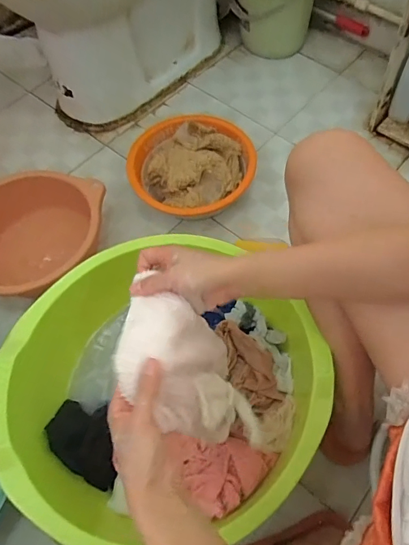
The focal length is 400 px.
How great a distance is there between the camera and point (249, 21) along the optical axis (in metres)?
1.02

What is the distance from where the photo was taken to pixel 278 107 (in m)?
0.99

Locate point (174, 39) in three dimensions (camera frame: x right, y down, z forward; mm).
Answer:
(-67, -589, 1020)

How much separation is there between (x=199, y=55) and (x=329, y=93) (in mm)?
378

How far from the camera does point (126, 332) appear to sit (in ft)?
1.42

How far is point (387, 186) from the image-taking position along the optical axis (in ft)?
1.41

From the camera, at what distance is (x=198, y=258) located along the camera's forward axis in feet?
1.41

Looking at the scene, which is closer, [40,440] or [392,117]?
[40,440]

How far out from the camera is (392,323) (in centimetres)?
44.6

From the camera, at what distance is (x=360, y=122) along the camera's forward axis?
954 mm

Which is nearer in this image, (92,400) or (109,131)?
(92,400)

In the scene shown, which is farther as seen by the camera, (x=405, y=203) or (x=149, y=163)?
(x=149, y=163)

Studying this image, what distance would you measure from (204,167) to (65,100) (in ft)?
1.33

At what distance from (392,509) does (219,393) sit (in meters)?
0.21

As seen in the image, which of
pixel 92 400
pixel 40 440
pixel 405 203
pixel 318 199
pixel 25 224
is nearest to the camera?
pixel 405 203

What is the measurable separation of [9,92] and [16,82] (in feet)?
0.11

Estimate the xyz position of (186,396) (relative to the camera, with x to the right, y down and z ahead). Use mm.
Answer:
(-16, 133, 432)

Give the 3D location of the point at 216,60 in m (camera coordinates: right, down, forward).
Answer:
(0.043, -0.593, 1.111)

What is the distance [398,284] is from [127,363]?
28.3 centimetres

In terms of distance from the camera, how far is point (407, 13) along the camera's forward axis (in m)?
0.70

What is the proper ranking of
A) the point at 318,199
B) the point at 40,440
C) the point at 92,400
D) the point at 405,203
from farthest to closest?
1. the point at 92,400
2. the point at 40,440
3. the point at 318,199
4. the point at 405,203

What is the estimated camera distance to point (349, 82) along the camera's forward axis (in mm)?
1053

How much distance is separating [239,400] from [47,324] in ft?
1.49
